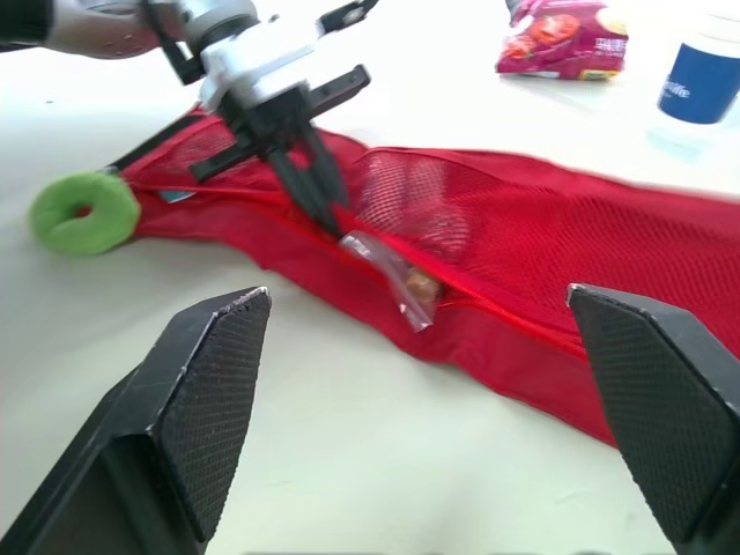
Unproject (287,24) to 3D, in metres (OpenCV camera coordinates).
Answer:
(-0.043, -0.128, 0.227)

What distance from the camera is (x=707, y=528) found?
0.063 metres

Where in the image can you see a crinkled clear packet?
(393, 272)

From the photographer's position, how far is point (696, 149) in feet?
1.319

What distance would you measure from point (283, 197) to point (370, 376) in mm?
128

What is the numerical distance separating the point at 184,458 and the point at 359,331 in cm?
20.2

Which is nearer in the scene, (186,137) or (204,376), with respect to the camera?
(204,376)

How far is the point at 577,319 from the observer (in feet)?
0.325

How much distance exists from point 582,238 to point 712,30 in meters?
0.285

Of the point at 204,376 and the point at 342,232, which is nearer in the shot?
the point at 204,376

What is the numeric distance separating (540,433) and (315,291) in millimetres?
144

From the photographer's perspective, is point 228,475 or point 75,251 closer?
point 228,475

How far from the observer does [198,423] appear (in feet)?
0.214

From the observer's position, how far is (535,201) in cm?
26.5

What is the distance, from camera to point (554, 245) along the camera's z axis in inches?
9.94

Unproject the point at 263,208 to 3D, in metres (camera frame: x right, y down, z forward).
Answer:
(-0.072, -0.046, 0.298)

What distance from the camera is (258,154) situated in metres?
0.274

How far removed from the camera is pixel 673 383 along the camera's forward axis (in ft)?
0.219
